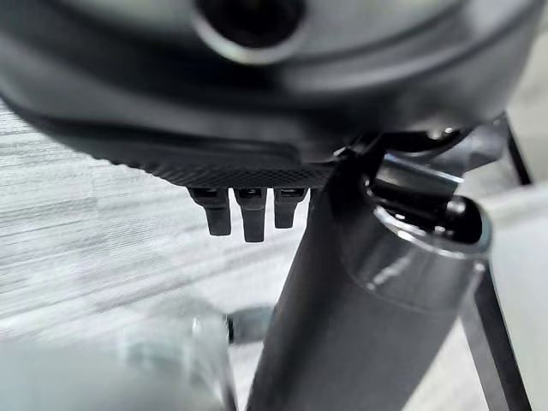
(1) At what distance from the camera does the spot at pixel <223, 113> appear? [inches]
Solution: About 2.2 inches.
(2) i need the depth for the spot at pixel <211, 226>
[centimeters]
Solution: About 16.1 centimeters.
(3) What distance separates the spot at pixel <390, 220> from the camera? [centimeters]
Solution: About 6.3 centimeters.
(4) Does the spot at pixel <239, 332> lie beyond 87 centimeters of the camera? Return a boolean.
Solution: False
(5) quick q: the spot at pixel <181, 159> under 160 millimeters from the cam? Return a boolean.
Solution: True
